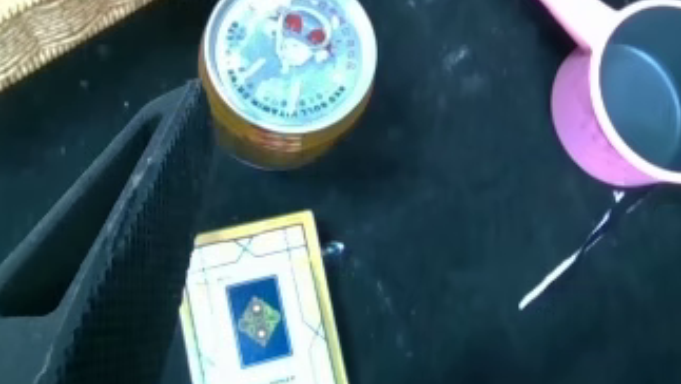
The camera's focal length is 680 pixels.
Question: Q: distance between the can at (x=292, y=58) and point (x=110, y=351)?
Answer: About 16.7 centimetres.

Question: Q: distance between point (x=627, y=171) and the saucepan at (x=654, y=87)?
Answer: About 7.3 centimetres.

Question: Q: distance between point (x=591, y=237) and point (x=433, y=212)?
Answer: About 8.4 centimetres.

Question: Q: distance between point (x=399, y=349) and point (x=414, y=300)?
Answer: About 2.2 centimetres.

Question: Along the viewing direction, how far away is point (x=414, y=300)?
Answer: 32.1 centimetres from the camera.

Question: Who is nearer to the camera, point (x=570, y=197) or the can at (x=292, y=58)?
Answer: The can at (x=292, y=58) is closest.

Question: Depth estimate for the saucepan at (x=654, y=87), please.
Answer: I'd say 34.5 centimetres.

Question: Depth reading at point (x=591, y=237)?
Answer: Approximately 33.7 centimetres.

